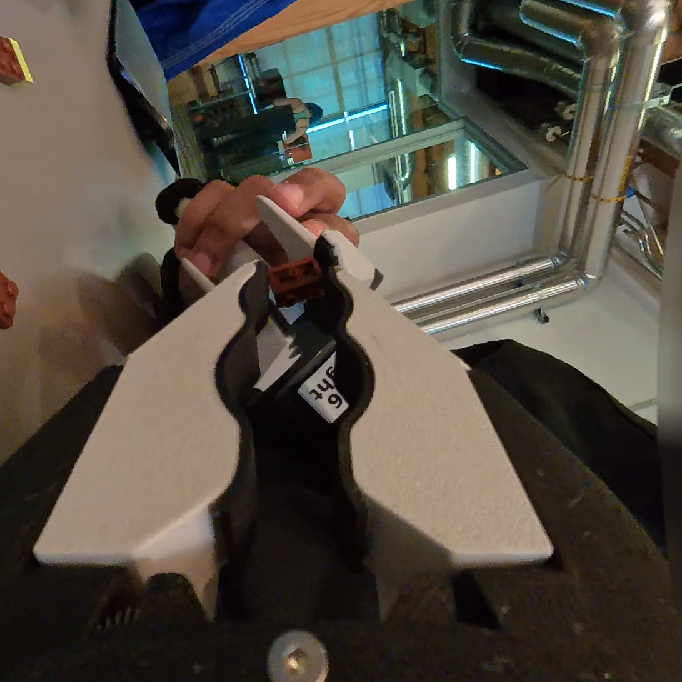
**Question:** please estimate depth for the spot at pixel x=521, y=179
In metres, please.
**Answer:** Roughly 3.352 m

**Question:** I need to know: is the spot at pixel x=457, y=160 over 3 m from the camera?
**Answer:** Yes

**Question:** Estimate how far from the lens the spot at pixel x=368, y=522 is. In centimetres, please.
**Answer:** Roughly 7.3 cm

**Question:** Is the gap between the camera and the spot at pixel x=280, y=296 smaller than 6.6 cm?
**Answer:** No

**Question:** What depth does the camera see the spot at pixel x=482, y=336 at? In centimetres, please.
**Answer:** Roughly 344.2 cm

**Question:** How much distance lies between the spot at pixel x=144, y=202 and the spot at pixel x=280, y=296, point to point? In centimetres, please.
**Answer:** Roughly 24.3 cm

